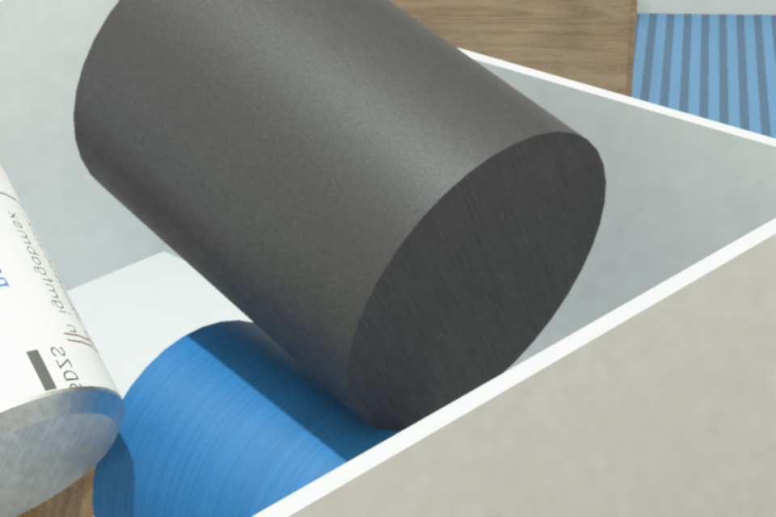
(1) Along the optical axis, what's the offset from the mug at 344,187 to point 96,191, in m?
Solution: Point 96,191 sits 0.251 m further back.
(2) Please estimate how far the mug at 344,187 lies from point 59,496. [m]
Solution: About 0.157 m apart.
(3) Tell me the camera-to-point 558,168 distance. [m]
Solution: Roughly 0.404 m from the viewpoint.
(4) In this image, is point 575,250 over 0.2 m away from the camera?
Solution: yes
